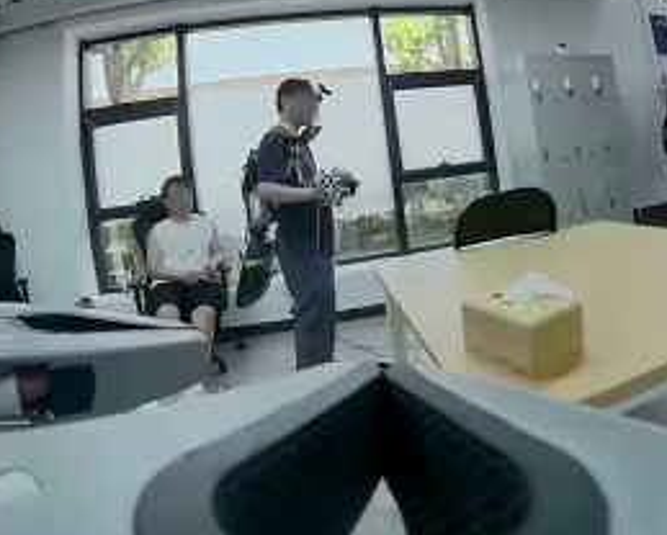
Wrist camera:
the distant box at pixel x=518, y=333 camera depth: 51 cm
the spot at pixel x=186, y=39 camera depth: 274 cm
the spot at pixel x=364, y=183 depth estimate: 307 cm
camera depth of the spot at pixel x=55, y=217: 279 cm
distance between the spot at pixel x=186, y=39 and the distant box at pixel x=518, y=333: 327 cm
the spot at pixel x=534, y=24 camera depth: 260 cm
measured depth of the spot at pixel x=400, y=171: 305 cm
